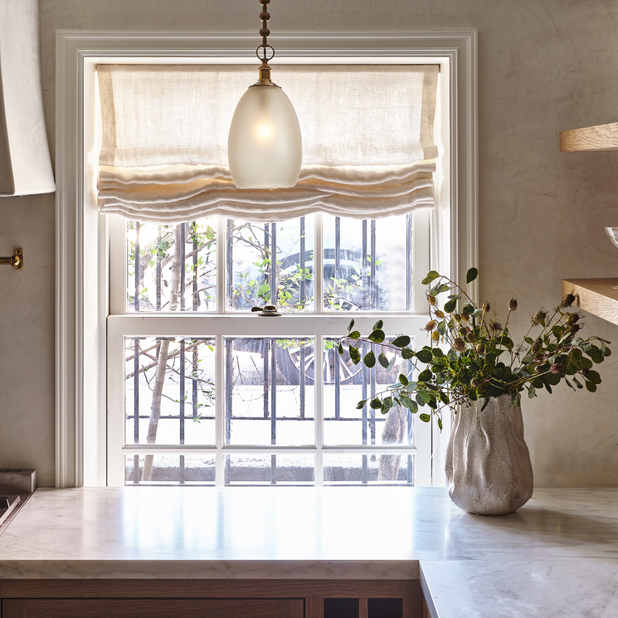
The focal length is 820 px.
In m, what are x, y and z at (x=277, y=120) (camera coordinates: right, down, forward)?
(-0.07, -0.44, 1.87)

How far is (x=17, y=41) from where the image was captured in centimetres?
199

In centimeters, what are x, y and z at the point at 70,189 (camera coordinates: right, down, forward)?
(-66, -33, 222)

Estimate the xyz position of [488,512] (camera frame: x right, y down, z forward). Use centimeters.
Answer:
(44, 50, 208)

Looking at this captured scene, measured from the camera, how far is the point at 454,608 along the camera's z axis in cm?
159

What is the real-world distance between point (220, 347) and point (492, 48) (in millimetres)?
1148

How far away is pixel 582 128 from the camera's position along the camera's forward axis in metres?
2.18

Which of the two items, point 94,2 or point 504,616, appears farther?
point 94,2

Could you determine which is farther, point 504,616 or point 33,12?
point 33,12

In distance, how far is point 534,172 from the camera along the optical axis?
7.40 ft

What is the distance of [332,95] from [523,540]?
50.5 inches

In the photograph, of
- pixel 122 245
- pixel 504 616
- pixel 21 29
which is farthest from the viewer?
pixel 122 245

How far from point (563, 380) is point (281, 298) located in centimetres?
84

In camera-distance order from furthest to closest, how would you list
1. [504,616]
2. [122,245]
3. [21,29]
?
[122,245], [21,29], [504,616]

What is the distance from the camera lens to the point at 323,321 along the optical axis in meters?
2.44

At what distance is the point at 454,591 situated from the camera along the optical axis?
5.45 ft

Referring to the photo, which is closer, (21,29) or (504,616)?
(504,616)

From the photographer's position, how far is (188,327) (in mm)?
2429

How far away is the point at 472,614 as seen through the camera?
5.13ft

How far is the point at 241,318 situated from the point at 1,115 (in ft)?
2.96

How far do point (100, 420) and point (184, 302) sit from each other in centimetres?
42

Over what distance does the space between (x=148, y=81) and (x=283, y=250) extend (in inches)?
24.8

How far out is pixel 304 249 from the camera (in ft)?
7.99
